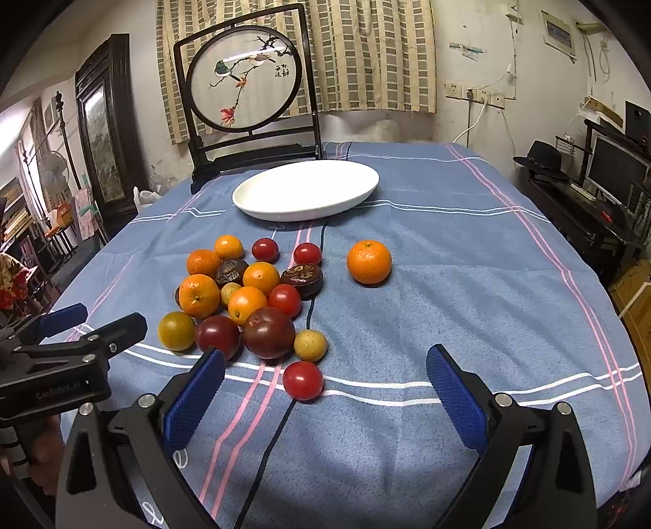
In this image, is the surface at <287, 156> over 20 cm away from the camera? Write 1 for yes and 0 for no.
1

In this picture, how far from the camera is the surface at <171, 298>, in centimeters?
about 26.4 cm

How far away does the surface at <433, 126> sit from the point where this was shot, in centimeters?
about 100.0 cm

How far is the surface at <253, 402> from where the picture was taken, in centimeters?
about 16.1 cm

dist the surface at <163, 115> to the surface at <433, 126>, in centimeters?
about 157.7 cm

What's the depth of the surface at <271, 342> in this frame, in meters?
about 0.175 m

